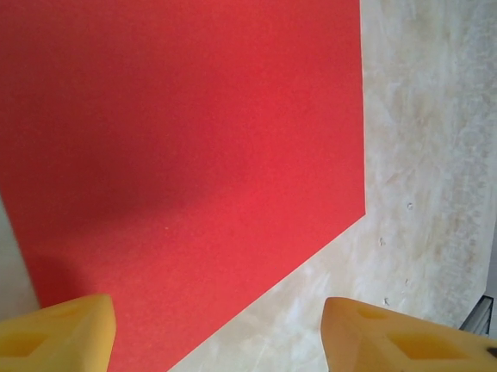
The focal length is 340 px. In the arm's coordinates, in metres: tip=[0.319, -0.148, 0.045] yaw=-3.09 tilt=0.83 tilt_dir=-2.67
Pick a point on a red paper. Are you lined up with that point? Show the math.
Red paper: pixel (170, 125)
Spot straight below the gripper: (153, 278)
Offset right in the image ≈ 0.008 m
Offset up in the image ≈ 0.052 m
Image right, in the arm's axes = (cos(yaw), sin(yaw)) = (cos(-3.09), sin(-3.09)) = (-0.999, -0.052)
Image up, in the arm's axes = (-sin(yaw), cos(yaw)) = (0.052, -0.999)
Move = offset right * image right + offset up * image up = 0.008 * (-0.999, -0.052) + 0.052 * (0.052, -0.999) = (-0.005, -0.052) m
New position = tip + move = (0.319, -0.148) + (-0.005, -0.052) = (0.314, -0.200) m
Distance to move = sqrt((-0.005)^2 + (-0.052)^2) = 0.052 m
Lined up (within 0.02 m)? 0.052 >= 0.02, so no
